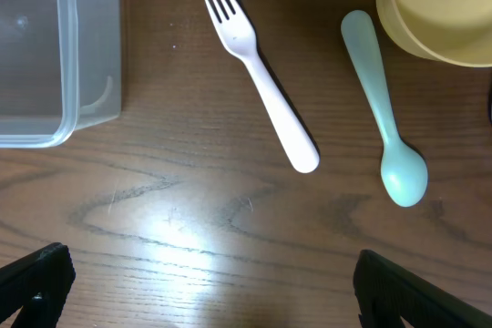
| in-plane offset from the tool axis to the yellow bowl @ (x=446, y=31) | 6.8 inches right; 2.7 inches up |
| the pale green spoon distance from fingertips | 8.2 inches |
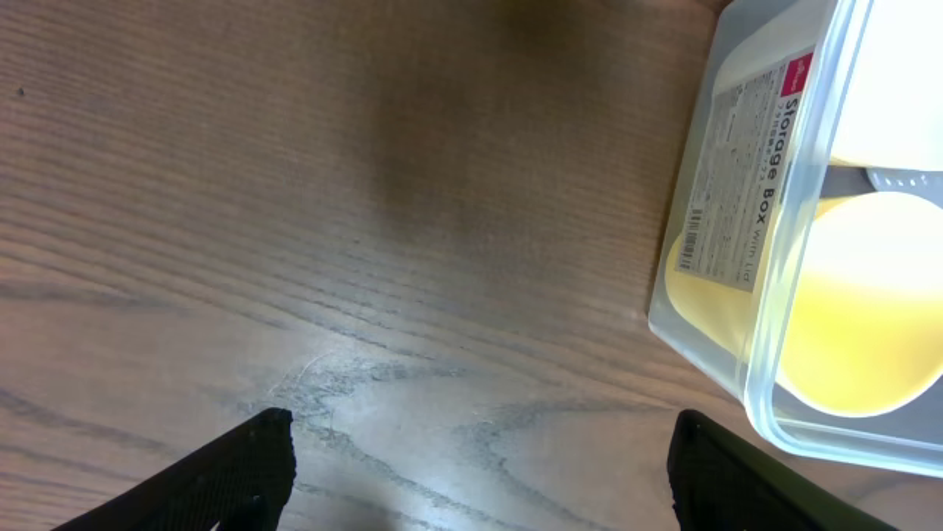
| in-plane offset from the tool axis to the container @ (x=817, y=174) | 3.9 inches right; 1.4 inches up |
